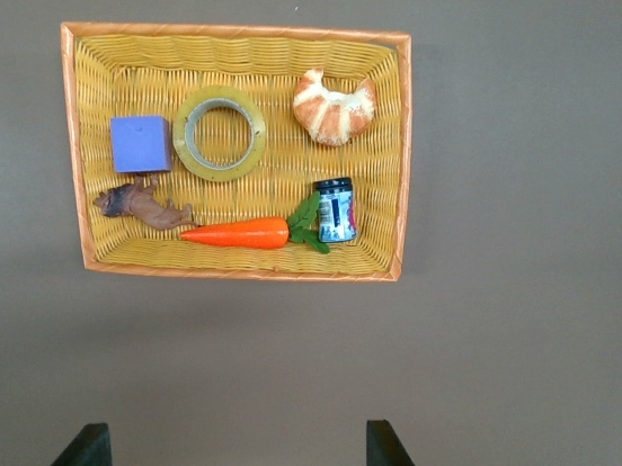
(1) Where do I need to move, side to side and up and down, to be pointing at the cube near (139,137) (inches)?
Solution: 5.3 to the left / 6.8 up
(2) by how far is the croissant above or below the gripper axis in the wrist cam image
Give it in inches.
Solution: 7.8 up
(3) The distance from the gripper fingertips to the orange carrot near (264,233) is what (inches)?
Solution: 16.1
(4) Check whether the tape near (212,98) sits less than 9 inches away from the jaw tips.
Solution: no
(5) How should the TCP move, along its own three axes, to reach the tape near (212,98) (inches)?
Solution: 2.0 to the left / 8.6 up / 14.7 forward
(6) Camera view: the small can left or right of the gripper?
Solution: right
